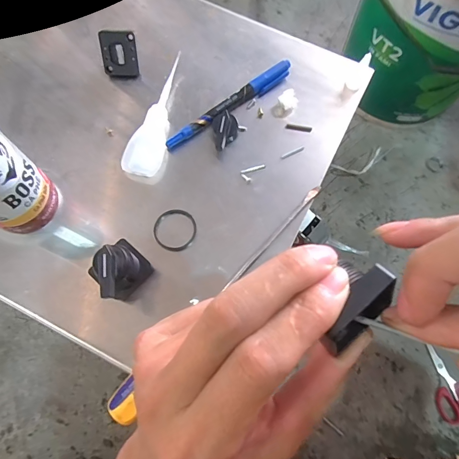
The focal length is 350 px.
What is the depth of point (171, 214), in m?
0.282
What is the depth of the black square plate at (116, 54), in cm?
32.2
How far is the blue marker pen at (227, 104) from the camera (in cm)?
31.9
